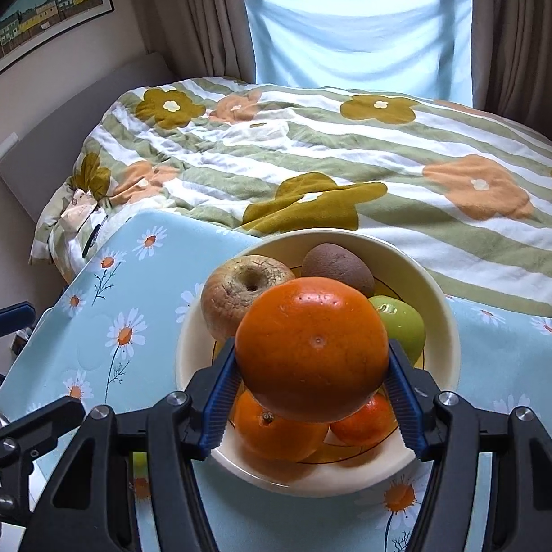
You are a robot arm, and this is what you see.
Quick one: tapping the big orange located at x=313, y=359 to move it nearer the green apple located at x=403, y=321. right or left side, as seen in the image?
Left
To shift a digital zoom from framing the big orange located at x=313, y=359 to framing the green apple, which horizontal direction must the view pan in the image, right or left?
Right
If the picture loses rows of pixels from its bottom, does the kiwi outlast the big orange located at x=313, y=359?
Yes
If someone viewed this photo upside down, would the kiwi look higher than the big orange located at x=313, y=359 to them?
No
